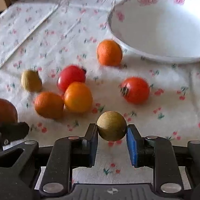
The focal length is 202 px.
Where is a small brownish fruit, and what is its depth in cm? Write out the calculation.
Location: (112, 125)
Edge pixels: (111, 111), (111, 141)
Span in the image = 141 - 111 = 30 px
Actual span ≈ 2.3 cm
Depth = focal length × actual span / span in the image = 202 × 2.3 / 30 = 15.5 cm
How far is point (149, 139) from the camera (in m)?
0.107
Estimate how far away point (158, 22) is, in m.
0.304
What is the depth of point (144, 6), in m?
0.322
